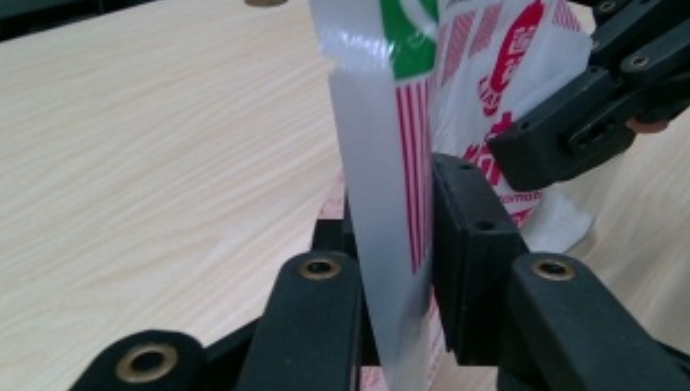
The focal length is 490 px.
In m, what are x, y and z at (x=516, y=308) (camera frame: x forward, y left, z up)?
(0.071, -0.026, -0.017)

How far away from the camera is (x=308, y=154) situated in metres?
0.339

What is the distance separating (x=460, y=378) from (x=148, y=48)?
0.406 meters

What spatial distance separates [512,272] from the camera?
7.3 centimetres

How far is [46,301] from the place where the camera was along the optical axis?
0.251 m

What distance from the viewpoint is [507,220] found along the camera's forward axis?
0.081m

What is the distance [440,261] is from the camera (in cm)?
8.9

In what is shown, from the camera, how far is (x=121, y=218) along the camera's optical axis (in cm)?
29.5

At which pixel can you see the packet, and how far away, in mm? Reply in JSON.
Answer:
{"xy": [408, 96], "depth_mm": 68}

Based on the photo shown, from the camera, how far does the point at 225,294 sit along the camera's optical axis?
0.252 meters

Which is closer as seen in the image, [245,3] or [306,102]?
[306,102]

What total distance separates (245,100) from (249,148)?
0.066 m

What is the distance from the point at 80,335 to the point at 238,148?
0.511 ft

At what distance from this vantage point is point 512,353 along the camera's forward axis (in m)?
0.076

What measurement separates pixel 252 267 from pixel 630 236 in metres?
0.215

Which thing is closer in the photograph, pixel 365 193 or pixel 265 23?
pixel 365 193

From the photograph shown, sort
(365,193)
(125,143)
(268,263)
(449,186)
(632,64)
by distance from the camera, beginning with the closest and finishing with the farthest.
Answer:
(365,193)
(449,186)
(632,64)
(268,263)
(125,143)

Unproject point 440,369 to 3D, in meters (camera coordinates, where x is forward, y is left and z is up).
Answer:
(0.218, -0.043, -0.078)
